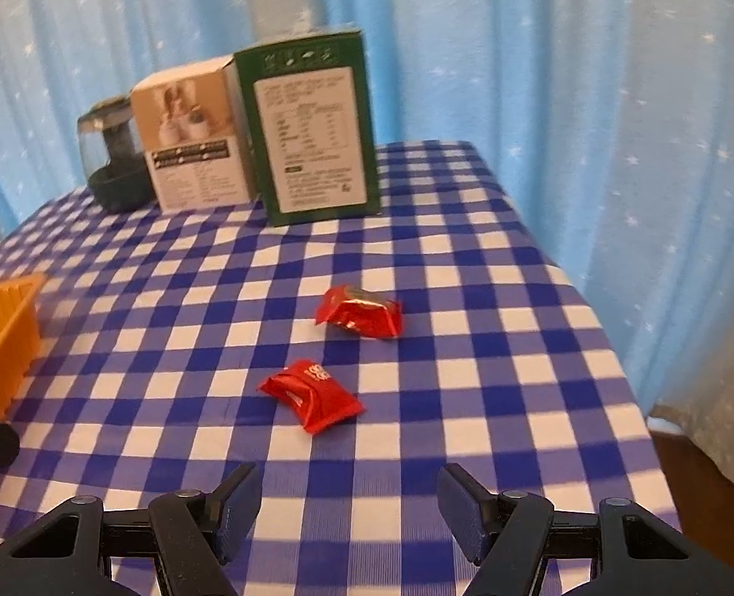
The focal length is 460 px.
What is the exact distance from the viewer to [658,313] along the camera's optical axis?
0.788m

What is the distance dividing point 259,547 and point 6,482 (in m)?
0.226

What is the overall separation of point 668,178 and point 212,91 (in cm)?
69.3

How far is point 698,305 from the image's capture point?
31.08 inches

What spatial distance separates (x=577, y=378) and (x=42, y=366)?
0.467m

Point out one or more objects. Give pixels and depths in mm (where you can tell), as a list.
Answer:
- green box (313, 132): 459 mm
- dark glass jar (115, 154)
- white box (197, 139): 537 mm

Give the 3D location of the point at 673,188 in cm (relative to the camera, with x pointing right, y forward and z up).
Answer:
(51.0, 65.6, 20.0)

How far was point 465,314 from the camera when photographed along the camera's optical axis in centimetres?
37.5

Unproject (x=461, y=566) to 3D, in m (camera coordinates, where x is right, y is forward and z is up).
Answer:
(0.051, 0.215, -0.138)

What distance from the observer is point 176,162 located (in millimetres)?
556

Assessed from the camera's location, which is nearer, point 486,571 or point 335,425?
point 486,571

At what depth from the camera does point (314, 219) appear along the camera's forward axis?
1.692 feet

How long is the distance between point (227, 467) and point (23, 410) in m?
0.222

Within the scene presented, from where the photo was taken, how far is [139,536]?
0.247ft

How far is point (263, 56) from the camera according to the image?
407 millimetres

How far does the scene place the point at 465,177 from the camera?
587 mm

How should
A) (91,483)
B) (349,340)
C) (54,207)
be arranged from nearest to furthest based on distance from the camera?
(91,483) < (349,340) < (54,207)

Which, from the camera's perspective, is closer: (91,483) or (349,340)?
(91,483)
